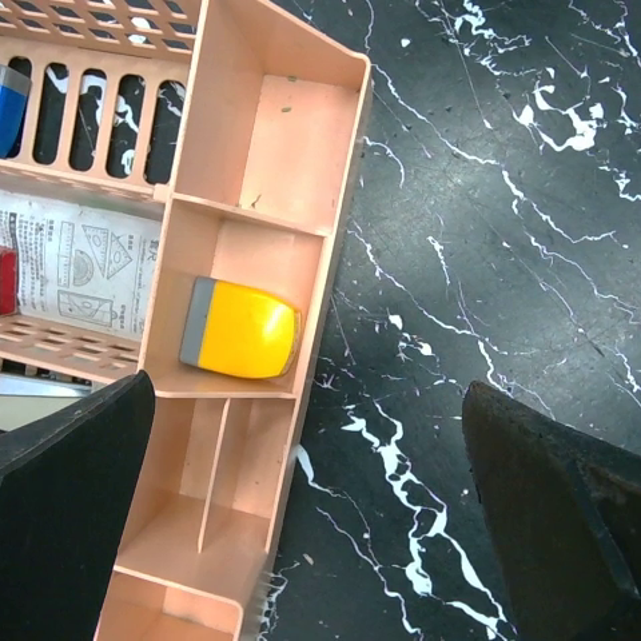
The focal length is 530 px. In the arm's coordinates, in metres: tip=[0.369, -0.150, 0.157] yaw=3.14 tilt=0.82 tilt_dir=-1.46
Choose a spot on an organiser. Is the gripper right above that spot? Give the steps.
Organiser: at (254, 199)
Where the gripper would land: (339, 343)
Error right in the image ≈ -0.046 m
Error up in the image ≈ 0.079 m
Image right, in the arm's axes = (cos(yaw), sin(yaw)) = (cos(3.14), sin(3.14)) = (-1.000, 0.002)
Image up, in the arm's axes = (-sin(yaw), cos(yaw)) = (-0.002, -1.000)
Move = error right × image right + error up × image up = -0.046 × (-1.000, 0.002) + 0.079 × (-0.002, -1.000) = (0.046, -0.079) m
Goal = tip + move = (0.369, -0.150) + (0.046, -0.079) = (0.415, -0.229) m
Length of the move = √(0.046² + (-0.079)²) = 0.091 m
Lined up (within 0.02 m)? 0.091 ≥ 0.02, so no
